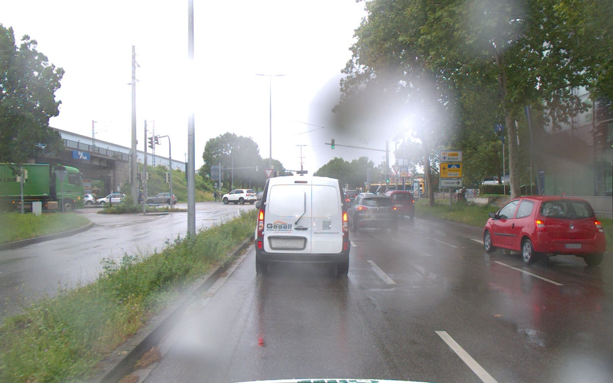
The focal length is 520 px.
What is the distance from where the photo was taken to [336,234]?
888 cm

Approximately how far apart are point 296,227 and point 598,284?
5.22 metres

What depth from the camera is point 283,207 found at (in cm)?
885

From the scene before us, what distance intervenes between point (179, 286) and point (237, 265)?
3673mm

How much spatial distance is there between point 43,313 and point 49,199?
41.3 meters

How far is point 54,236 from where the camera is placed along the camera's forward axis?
65.3ft

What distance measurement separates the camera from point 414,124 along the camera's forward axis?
128 feet

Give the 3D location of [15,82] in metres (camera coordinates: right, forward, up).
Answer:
(-11.89, 20.68, 4.04)

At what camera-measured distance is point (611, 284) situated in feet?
35.4

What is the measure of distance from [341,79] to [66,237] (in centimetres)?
2375

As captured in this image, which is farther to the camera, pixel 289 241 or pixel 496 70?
pixel 496 70

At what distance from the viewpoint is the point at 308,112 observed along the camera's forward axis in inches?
349

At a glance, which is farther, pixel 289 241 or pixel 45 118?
pixel 45 118

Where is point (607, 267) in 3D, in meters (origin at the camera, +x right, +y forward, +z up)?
(6.24, 10.89, -1.60)

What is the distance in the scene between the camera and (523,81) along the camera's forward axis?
738 inches

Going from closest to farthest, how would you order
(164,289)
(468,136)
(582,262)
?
(164,289), (582,262), (468,136)

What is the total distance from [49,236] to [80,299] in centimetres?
1547

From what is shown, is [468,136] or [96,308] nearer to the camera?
[96,308]

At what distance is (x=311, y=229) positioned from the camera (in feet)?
29.0

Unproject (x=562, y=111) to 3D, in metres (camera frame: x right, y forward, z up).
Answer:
(12.23, 25.13, 3.56)

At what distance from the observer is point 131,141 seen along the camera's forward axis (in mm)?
42137

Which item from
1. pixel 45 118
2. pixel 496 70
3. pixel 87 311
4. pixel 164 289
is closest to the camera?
pixel 87 311

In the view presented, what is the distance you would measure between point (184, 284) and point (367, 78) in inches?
1311
